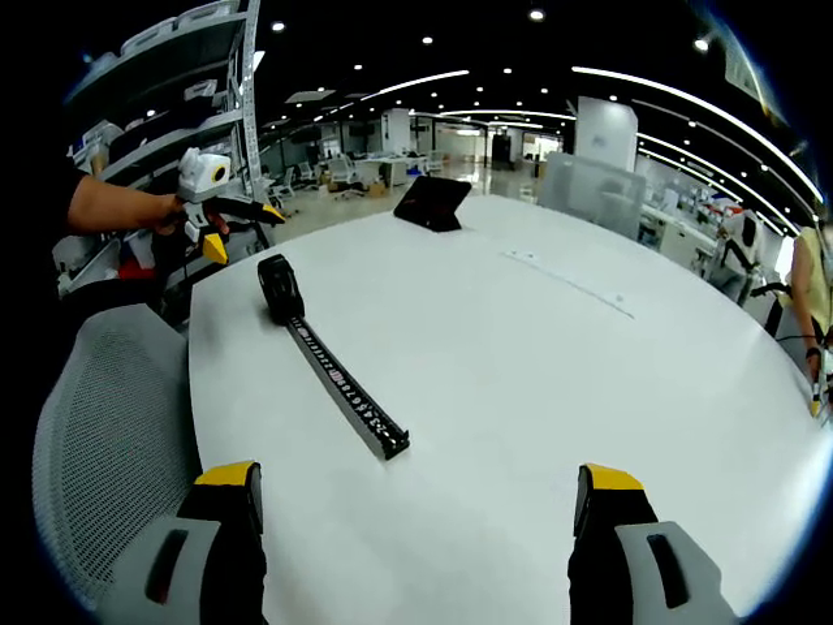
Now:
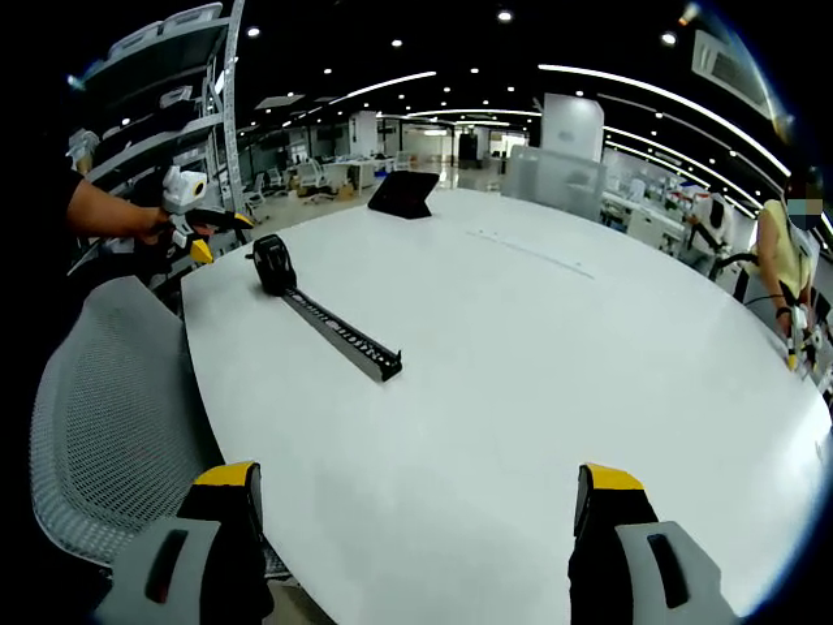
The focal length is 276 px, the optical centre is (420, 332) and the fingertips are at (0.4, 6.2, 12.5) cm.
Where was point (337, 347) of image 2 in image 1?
[338, 403]
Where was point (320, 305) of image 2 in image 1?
[326, 346]
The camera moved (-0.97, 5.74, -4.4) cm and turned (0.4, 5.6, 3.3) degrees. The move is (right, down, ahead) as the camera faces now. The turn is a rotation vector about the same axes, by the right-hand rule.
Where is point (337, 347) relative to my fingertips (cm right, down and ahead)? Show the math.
Same point in image 1: (338, 403)
Lens distortion: small
Without the rotation = (338, 403) rotated by (-0.4, -5.6, -3.3) degrees = (312, 413)
Parallax in y = 413 - 347 = 66 px
Pixels from centre = 413 - 332 = 81 px
Depth = (focal length * move down - pixels from centre * move ahead) / parallax = (276 * 5.74 - 81 * (-4.4)) / 66 = (1584.24 - (-356.4)) / 66 = 1940.64 / 66 = 29.4 cm
Right of the camera: about -9.0 cm
Down from the camera: about 1.6 cm
Offset = (right, down, depth) - fingertips = (-9.0, 1.6, 29.4) - (0.4, 6.2, 12.5) = (-9.4, -4.6, 16.9) cm
Would the fingertips close on that exact spot? no
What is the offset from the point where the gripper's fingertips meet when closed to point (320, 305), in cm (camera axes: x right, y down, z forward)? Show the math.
Same point in image 1: (326, 346)
Lens distortion: small
Without the rotation = (326, 346) rotated by (-0.4, -5.6, -3.3) degrees = (296, 355)
Parallax in y = 355 - 305 = 50 px
Pixels from centre = 355 - 332 = 23 px
Depth = (focal length * move down - pixels from centre * move ahead) / parallax = (276 * 5.74 - 23 * (-4.4)) / 50 = (1584.24 - (-101.2)) / 50 = 1685.44 / 50 = 33.7 cm
Right of the camera: about -12.7 cm
Down from the camera: about -3.4 cm
Offset = (right, down, depth) - fingertips = (-12.7, -3.4, 33.7) - (0.4, 6.2, 12.5) = (-13.1, -9.6, 21.2) cm
Would the fingertips close on that exact spot? no
